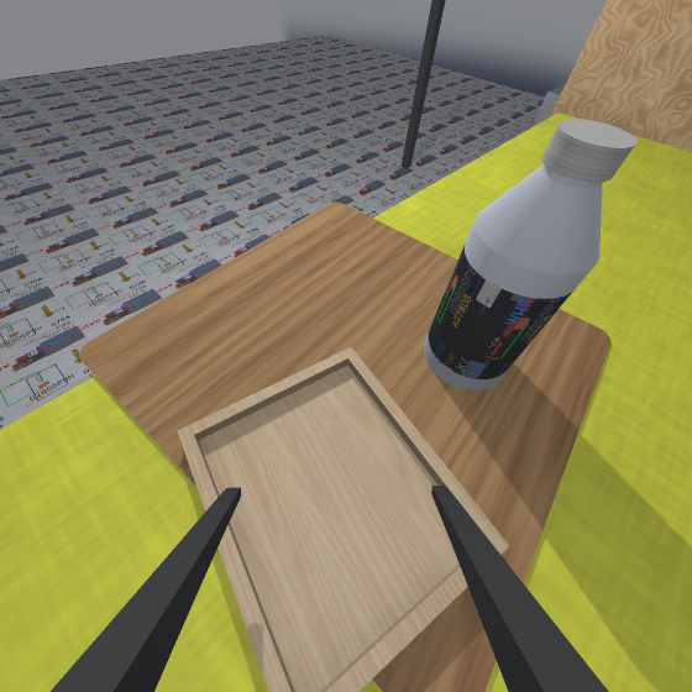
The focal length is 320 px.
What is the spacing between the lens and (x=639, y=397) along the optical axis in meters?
0.25

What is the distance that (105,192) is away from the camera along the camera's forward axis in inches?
71.04

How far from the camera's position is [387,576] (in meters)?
0.16

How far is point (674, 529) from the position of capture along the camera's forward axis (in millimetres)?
191

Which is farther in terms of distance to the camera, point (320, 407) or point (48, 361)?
point (48, 361)

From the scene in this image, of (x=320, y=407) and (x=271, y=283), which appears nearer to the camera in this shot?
(x=320, y=407)

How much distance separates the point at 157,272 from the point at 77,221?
2.057 ft

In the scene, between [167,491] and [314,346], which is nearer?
[167,491]

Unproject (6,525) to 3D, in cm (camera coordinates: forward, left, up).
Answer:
(17.2, 18.2, -9.6)

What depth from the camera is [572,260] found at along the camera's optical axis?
14.9cm

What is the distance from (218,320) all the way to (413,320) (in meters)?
0.16

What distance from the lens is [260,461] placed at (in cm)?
19.5

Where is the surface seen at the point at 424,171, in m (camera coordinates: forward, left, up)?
(2.197, -0.537, 1.197)

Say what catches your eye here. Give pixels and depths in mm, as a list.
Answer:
- tray (330,524): 177 mm
- bottle (525,256): 151 mm

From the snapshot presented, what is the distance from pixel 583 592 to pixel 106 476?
273 mm

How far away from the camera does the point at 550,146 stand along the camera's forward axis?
5.43 inches

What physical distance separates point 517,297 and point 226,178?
2229mm

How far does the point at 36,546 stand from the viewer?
16.7 centimetres
